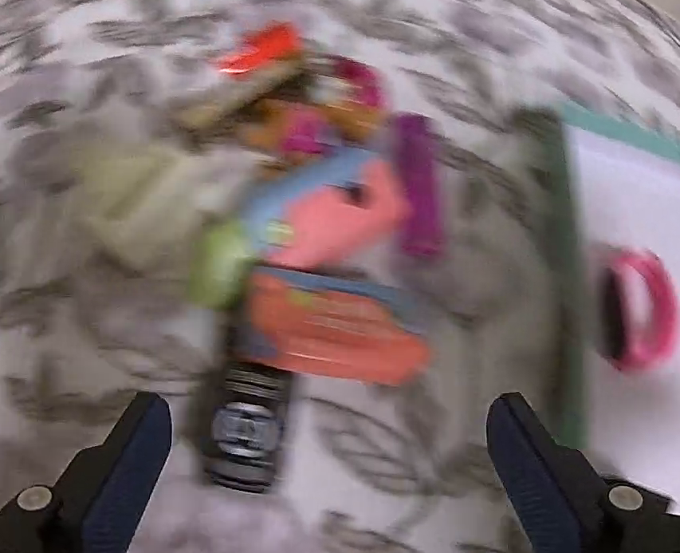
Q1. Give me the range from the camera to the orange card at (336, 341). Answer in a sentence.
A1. The orange card at (336, 341) is at a depth of 173 mm.

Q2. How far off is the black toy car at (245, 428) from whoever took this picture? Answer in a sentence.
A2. The black toy car at (245, 428) sits 165 mm from the camera.

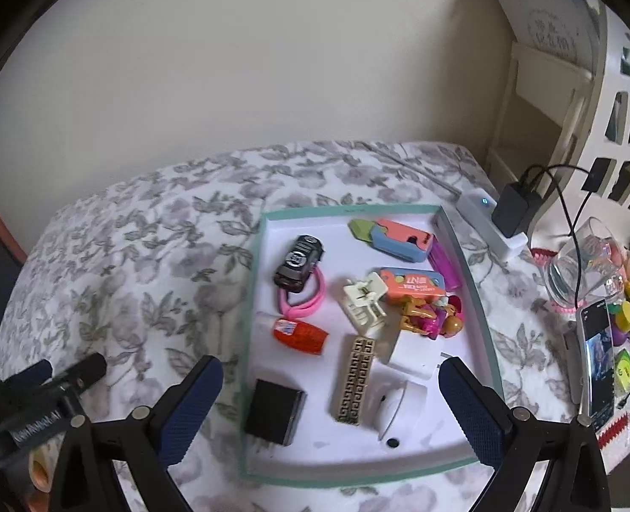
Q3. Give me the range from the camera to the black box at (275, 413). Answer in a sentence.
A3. The black box at (275, 413) is at a depth of 177 mm.

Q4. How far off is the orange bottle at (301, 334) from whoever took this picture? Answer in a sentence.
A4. The orange bottle at (301, 334) sits 227 mm from the camera.

